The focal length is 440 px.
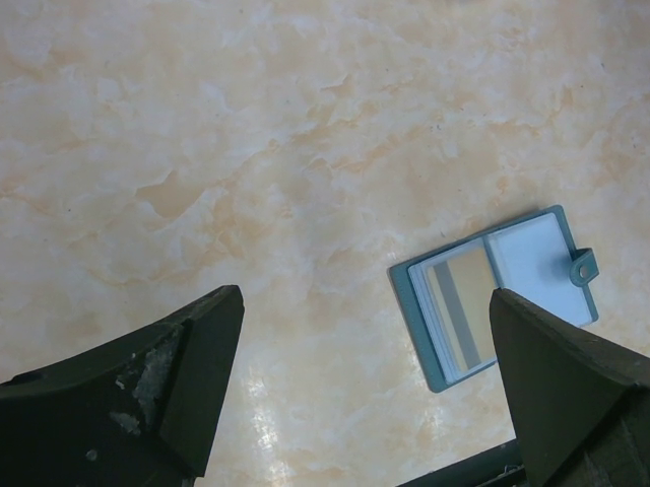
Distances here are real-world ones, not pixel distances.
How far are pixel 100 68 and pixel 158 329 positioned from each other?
0.26 metres

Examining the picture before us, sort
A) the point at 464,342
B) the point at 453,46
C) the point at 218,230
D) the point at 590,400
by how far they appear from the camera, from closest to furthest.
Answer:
the point at 590,400 → the point at 218,230 → the point at 464,342 → the point at 453,46

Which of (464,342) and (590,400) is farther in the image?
(464,342)

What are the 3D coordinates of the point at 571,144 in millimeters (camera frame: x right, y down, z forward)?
(224, -90, 380)

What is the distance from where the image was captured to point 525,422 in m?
0.11

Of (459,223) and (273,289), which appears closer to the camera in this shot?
(273,289)

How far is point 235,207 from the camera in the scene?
31.4cm

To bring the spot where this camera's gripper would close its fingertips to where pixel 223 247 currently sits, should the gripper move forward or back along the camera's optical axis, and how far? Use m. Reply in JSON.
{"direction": "forward", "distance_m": 0.162}

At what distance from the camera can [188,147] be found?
31.0 centimetres

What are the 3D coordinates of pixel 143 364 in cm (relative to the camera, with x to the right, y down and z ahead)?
(-3.5, 2.4, 8.9)

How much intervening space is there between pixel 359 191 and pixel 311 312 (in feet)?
0.32

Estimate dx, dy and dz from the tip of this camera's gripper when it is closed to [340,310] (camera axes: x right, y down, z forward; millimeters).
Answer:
(-1, 30, 176)

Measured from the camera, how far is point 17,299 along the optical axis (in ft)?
0.93

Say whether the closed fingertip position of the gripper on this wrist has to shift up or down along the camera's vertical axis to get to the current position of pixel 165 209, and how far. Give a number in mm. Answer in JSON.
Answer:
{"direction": "up", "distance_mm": 42}

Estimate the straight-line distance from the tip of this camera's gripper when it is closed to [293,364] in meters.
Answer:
0.18

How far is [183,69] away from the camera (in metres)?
0.31

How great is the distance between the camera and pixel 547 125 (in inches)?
14.80

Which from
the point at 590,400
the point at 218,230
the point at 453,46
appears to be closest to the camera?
the point at 590,400

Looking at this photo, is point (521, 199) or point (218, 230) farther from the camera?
point (521, 199)

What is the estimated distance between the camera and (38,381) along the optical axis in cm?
7.6

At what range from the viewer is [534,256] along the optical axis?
0.34m

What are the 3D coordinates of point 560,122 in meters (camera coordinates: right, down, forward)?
(0.213, -0.110, 0.379)

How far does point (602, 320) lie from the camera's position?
0.38m

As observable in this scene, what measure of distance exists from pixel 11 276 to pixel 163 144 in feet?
0.40

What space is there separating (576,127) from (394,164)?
0.19 meters

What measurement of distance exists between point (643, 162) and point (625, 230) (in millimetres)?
73

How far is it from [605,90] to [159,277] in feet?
1.39
